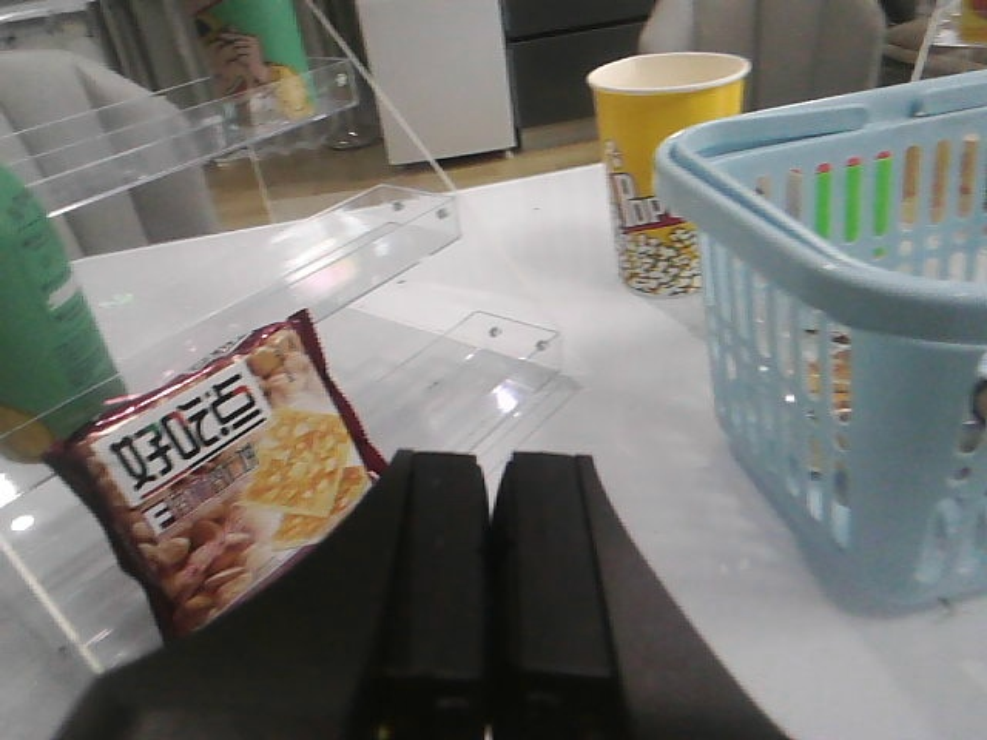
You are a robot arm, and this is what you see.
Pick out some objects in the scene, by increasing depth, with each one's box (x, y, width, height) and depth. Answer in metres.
green can: [0, 168, 123, 294], 0.353 m
red snack bag: [46, 311, 340, 327], 0.365 m
blue plastic basket: [655, 72, 332, 537], 0.462 m
green can: [191, 0, 124, 123], 0.485 m
yellow paper cup: [588, 52, 163, 244], 0.548 m

